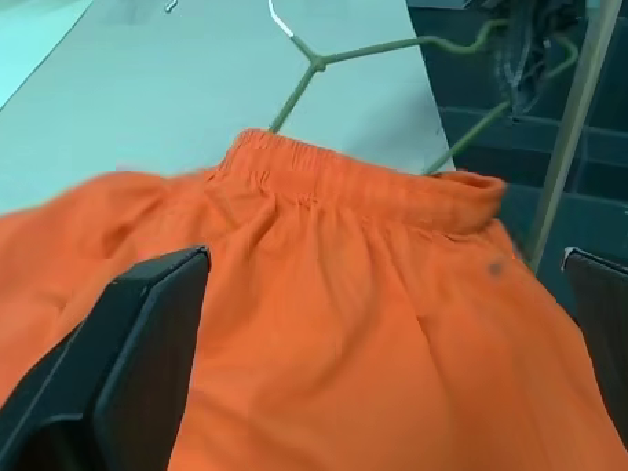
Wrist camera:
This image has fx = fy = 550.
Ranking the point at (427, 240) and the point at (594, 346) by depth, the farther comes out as the point at (427, 240).
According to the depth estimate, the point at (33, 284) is 29 centimetres from the camera.
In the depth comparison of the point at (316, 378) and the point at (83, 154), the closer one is the point at (316, 378).
